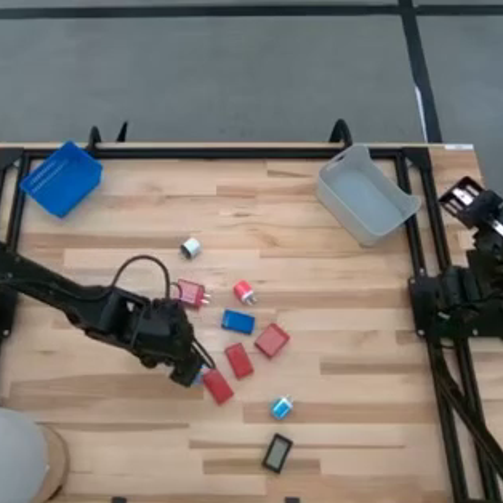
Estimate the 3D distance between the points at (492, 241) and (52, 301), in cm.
60.6
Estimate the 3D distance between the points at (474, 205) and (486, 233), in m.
0.041
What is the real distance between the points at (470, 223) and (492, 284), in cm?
20.8
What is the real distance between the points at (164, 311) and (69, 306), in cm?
21.0
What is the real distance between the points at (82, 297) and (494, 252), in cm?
57.3
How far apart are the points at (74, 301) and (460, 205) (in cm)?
56.6
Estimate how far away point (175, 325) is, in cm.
75.3
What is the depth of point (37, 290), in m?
0.691
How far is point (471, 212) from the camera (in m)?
0.694
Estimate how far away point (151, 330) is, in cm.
75.3
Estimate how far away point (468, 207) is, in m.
0.698
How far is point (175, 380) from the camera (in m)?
0.835
